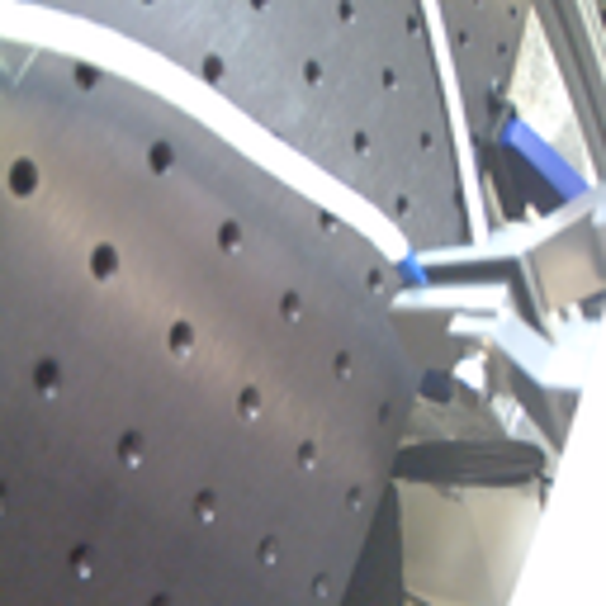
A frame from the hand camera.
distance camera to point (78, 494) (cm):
10.9
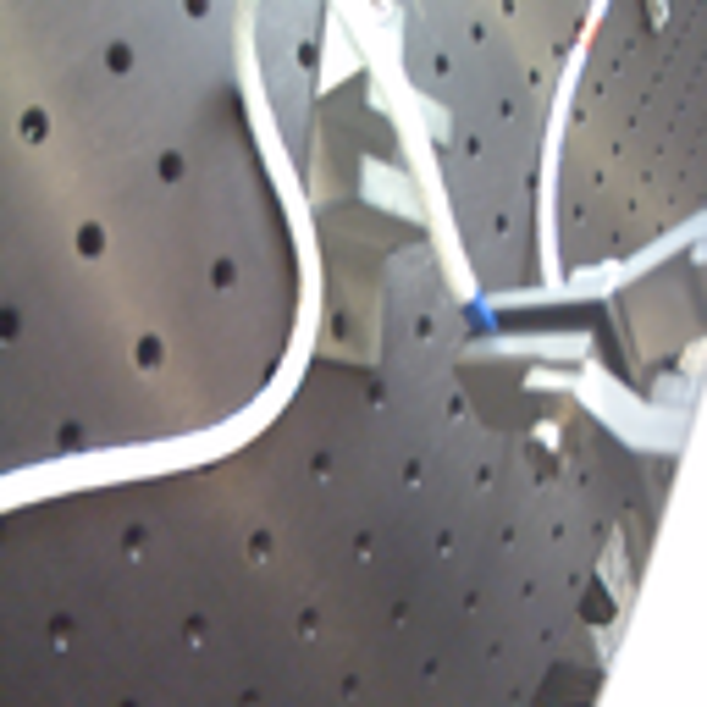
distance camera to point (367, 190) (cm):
13.6
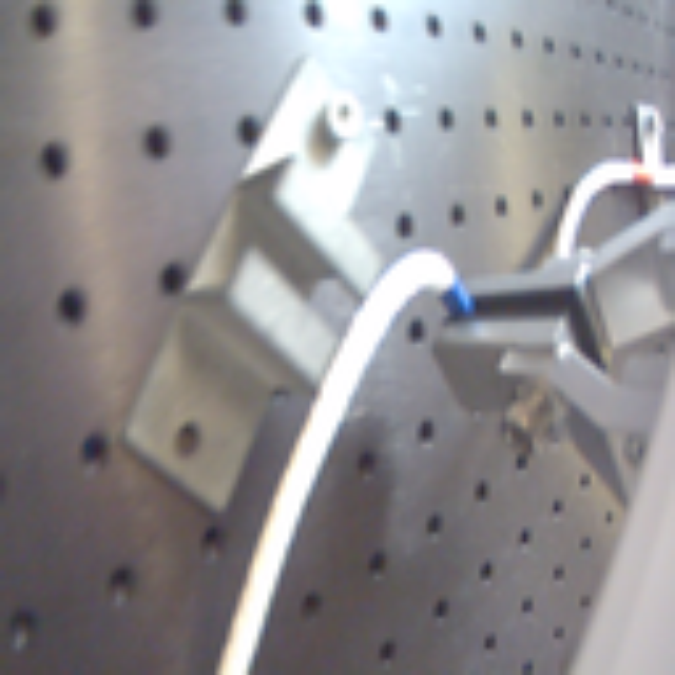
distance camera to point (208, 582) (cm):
13.1
